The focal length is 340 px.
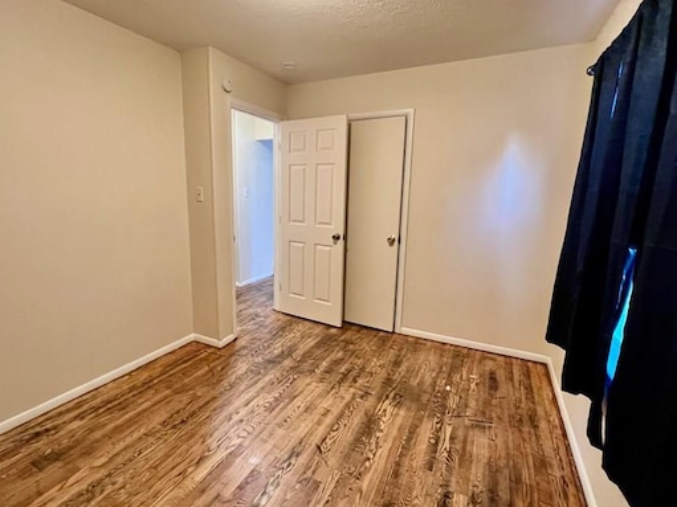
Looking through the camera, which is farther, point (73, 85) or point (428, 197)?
point (428, 197)

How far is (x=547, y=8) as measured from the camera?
1.98 metres

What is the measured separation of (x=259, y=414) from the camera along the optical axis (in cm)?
211

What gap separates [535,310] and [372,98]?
2.28m

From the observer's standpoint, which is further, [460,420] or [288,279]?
[288,279]

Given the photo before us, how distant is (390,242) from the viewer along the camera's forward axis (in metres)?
3.26

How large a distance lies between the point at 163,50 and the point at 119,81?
46 centimetres

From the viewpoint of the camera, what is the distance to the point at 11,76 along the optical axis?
171 cm

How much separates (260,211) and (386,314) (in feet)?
8.59

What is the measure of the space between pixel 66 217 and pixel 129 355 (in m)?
1.09

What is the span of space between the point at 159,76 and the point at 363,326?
9.22 feet

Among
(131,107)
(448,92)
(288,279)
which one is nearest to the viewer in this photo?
(131,107)

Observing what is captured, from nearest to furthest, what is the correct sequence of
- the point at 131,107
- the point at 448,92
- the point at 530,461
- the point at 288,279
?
the point at 530,461
the point at 131,107
the point at 448,92
the point at 288,279

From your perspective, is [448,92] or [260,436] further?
[448,92]

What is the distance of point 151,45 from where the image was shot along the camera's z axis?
7.81ft

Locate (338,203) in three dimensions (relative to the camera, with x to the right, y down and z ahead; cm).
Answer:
(-1, -48, 325)

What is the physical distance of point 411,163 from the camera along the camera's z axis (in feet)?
10.1

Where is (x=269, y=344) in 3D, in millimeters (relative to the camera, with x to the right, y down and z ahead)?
(-619, 804, 3037)

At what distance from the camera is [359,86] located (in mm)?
3176

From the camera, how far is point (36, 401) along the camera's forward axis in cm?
198

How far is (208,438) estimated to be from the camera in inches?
74.3

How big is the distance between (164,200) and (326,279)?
164 centimetres

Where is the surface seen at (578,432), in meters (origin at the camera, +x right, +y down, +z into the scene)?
(1.24, 0.93, 1.88)
